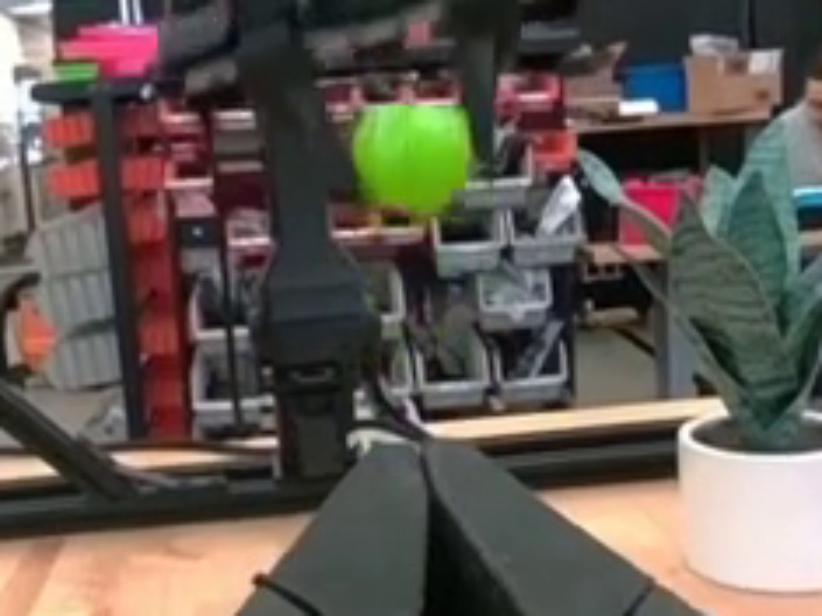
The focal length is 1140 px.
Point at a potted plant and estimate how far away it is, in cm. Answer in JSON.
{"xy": [760, 299], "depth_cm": 57.3}
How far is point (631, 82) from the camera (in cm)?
375.7
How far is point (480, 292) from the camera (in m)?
2.260
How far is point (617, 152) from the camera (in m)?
3.645
